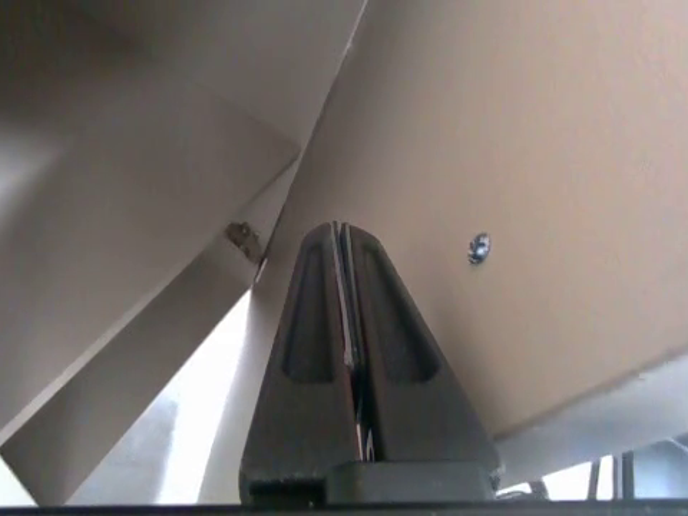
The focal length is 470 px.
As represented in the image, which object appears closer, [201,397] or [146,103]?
[146,103]

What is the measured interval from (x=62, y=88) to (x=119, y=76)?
63 mm

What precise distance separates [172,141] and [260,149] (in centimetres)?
9.9

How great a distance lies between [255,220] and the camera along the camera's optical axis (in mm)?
626

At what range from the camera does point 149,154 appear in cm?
44.5

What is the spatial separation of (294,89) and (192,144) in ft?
0.41

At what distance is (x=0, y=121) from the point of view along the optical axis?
378 mm

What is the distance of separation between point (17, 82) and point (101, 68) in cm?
8.5

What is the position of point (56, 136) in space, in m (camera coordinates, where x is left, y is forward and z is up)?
(0.259, 0.400, 0.109)

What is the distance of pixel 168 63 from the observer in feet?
1.70

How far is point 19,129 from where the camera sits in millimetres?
384

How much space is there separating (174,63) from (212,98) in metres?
0.06

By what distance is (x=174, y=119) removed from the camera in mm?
484

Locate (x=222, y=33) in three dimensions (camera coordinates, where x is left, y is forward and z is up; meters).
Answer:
(0.128, 0.485, 0.236)

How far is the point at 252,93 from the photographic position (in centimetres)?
52.4

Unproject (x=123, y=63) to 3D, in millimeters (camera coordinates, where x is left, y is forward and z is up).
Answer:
(237, 486, 209)

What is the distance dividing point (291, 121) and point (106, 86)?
0.647ft

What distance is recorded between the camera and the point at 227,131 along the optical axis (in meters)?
0.52

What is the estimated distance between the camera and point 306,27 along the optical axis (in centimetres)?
46.2
